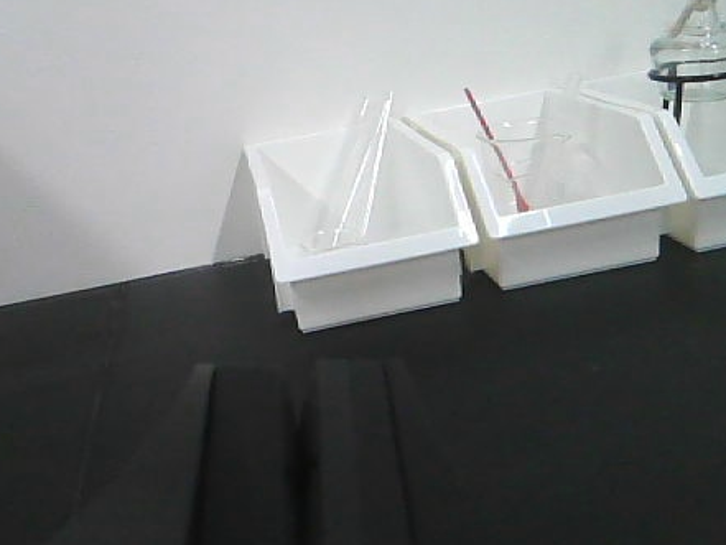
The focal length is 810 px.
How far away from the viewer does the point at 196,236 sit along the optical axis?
2.577 ft

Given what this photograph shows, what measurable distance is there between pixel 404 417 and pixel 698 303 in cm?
52.5

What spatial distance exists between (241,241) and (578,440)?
42.6 centimetres

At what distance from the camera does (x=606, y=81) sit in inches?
31.71

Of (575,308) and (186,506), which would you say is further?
(575,308)

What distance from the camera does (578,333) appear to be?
562mm

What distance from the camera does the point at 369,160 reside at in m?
0.776

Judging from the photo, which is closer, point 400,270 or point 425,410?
point 425,410

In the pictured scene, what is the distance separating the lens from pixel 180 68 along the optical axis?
73.2cm

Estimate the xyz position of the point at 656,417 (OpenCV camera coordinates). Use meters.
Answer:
(0.159, 0.078, 0.467)

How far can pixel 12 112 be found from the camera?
71.2 cm

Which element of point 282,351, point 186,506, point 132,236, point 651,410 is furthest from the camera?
point 132,236

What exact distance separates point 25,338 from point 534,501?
46.0 cm

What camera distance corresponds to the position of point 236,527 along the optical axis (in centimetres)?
8.4

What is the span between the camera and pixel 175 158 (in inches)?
29.86

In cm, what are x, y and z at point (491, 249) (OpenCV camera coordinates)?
(9.7, -1.8, 62.9)

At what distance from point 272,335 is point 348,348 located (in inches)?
2.72

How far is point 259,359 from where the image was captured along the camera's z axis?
0.589 m

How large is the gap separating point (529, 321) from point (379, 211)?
0.221m

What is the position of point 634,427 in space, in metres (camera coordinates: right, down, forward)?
(0.145, 0.083, 0.462)

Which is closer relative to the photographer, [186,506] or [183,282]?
[186,506]

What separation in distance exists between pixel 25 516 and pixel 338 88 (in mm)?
474

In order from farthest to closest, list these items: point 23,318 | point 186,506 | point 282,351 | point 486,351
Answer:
1. point 23,318
2. point 282,351
3. point 486,351
4. point 186,506
